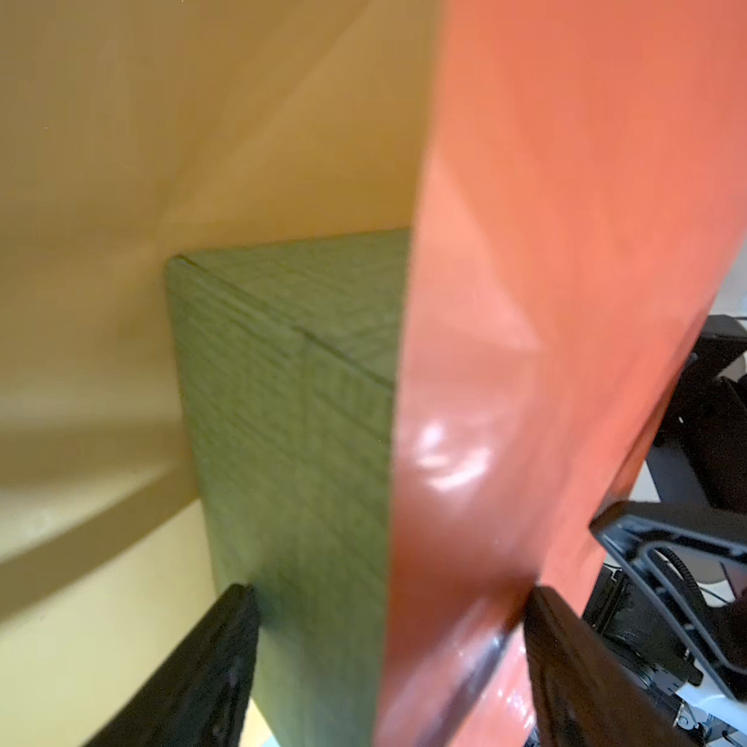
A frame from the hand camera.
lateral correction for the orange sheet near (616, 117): Right
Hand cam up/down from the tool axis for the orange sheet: Up
